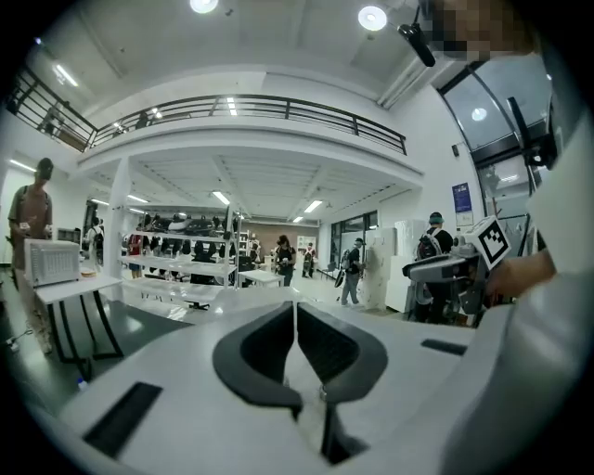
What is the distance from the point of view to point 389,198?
317.2cm

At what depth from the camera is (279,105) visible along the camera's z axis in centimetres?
190.9

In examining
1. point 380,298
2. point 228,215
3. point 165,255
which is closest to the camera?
point 228,215

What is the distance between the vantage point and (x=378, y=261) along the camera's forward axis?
293.8 centimetres

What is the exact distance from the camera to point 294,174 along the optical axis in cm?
287.1

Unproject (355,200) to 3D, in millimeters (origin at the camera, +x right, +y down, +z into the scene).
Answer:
(1967, -1095, 4258)

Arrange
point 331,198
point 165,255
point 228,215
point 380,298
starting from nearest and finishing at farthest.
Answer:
1. point 228,215
2. point 165,255
3. point 380,298
4. point 331,198

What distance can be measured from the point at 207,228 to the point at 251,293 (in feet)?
4.020

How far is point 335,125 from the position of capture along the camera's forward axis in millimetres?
2124

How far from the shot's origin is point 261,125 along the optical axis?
1548 mm

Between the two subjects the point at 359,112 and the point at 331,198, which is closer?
the point at 359,112

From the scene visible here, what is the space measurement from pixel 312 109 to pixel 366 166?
1473 millimetres

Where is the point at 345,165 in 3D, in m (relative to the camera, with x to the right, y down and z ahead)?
(0.776, -1.062, 1.955)

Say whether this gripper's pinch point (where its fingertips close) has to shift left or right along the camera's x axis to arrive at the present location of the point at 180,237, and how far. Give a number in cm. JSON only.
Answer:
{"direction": "left", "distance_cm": 146.5}

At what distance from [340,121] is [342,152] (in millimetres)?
974

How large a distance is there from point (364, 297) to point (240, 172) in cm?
426.0

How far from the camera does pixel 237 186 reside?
3530mm

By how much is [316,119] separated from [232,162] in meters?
1.756

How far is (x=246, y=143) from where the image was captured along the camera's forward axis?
1602 mm

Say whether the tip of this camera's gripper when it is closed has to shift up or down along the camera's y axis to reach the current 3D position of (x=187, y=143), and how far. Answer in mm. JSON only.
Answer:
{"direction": "up", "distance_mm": 1324}

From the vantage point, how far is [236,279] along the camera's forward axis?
2.134 metres

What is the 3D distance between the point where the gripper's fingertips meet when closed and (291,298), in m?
0.968

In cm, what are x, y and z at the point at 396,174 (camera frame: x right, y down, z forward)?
(177.8, -104.8, 202.7)

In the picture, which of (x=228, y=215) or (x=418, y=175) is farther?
(x=418, y=175)

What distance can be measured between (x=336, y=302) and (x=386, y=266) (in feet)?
4.884

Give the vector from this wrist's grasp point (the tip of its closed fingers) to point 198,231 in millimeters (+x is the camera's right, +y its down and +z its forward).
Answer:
(-1259, -94, 1489)
